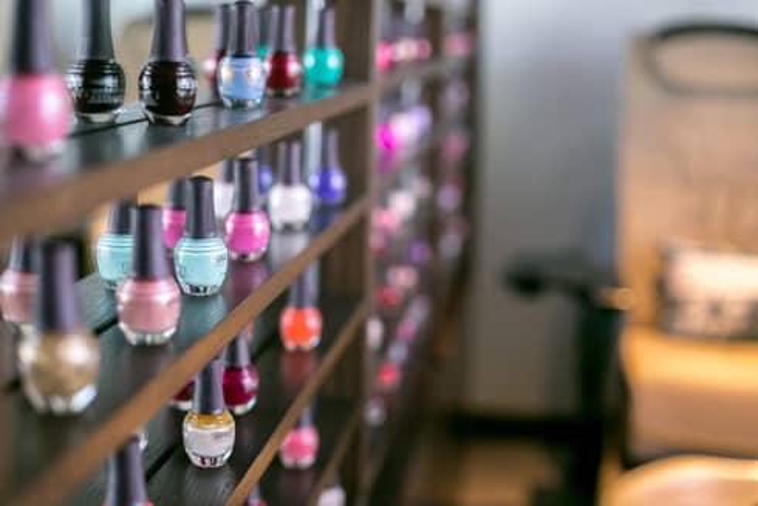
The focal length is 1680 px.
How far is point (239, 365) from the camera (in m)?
1.23
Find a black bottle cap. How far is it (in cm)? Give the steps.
Pixel: (56, 288)
Opposite edges: (56, 240), (58, 330)
Size in pixels = √((58 - 56)² + (330 - 240)²) = 90 px
Physical size ≈ 4.5 cm
Distance = focal length × physical size / size in pixels = 1680 × 4.5 / 90 = 84.0 cm
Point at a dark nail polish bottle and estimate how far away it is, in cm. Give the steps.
Pixel: (285, 58)
Opposite edges: (283, 96), (288, 5)
Size in pixels = √((288 - 283)² + (96 - 5)²) = 91 px
Physical size ≈ 6.8 cm
Distance = focal length × physical size / size in pixels = 1680 × 6.8 / 91 = 125.5 cm
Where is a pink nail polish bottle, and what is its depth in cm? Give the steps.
Pixel: (149, 287)
Opposite edges: (149, 206), (149, 344)
Size in pixels = 344 - 206 = 138 px
Physical size ≈ 7.9 cm
Distance = focal length × physical size / size in pixels = 1680 × 7.9 / 138 = 96.2 cm
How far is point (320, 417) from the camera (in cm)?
153.0
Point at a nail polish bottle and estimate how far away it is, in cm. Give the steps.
Pixel: (58, 339)
Opposite edges: (54, 242), (61, 413)
Size in pixels = √((61 - 54)² + (413 - 242)²) = 171 px
Physical size ≈ 8.7 cm
Distance = focal length × physical size / size in pixels = 1680 × 8.7 / 171 = 85.5 cm
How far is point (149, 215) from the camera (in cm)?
95.5
